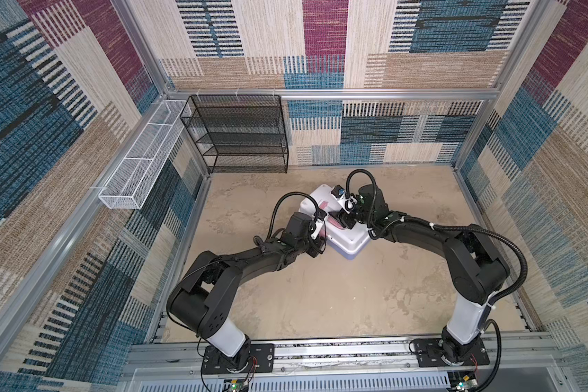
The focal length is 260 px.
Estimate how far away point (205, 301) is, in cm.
45.6
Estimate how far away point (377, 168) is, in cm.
125.8
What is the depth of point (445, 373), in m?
0.727
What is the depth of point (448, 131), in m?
1.139
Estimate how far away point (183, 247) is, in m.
1.032
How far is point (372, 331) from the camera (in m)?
0.798
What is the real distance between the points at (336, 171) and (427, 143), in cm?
43.0
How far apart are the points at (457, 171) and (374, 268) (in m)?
0.690
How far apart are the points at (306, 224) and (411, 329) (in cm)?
45.8
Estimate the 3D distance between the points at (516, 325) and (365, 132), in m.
0.852
